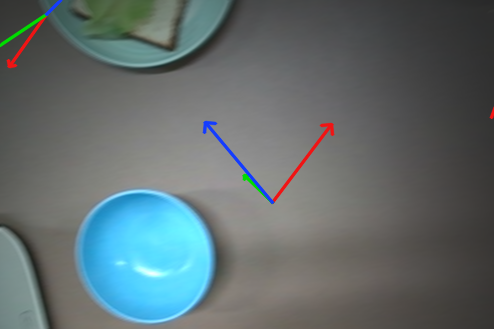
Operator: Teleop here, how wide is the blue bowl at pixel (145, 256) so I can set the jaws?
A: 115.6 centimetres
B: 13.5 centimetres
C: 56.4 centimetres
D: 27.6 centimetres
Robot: B: 13.5 centimetres
